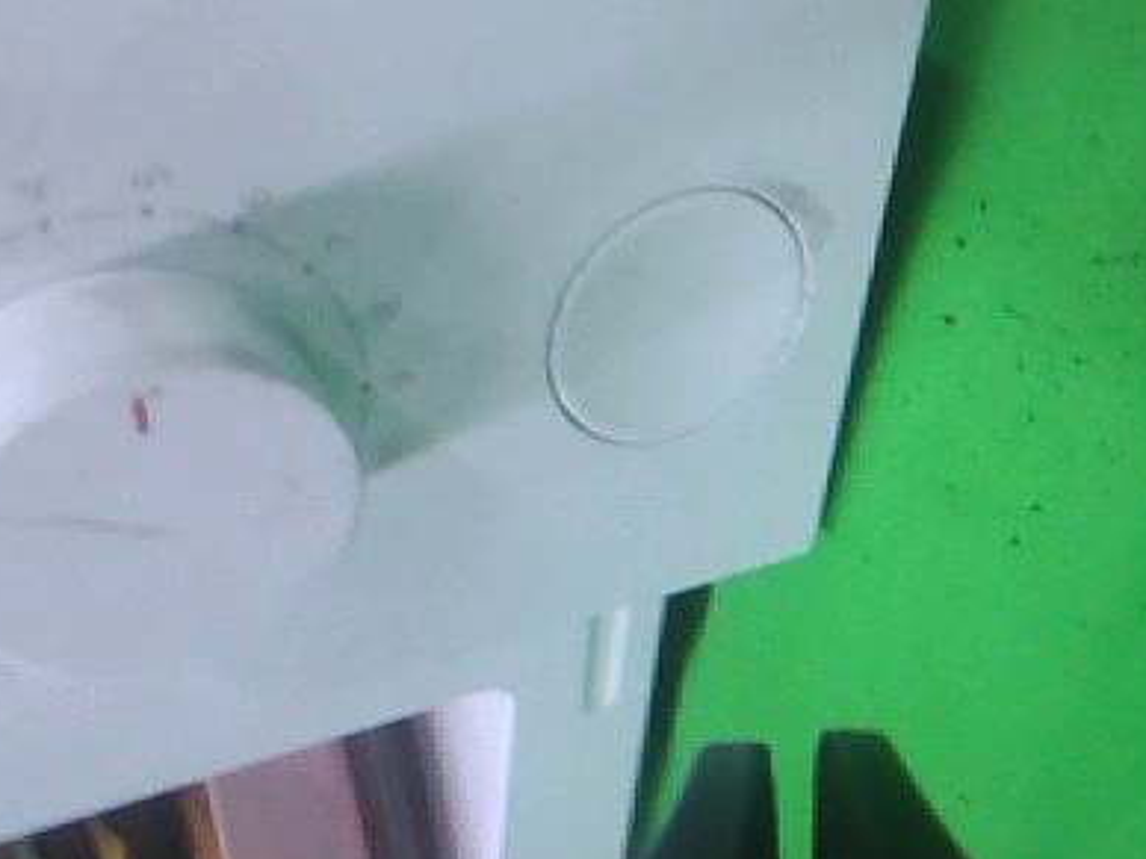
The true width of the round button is 3 cm.
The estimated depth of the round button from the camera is 17 cm.
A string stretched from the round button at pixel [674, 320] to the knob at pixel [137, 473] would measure 6 cm.
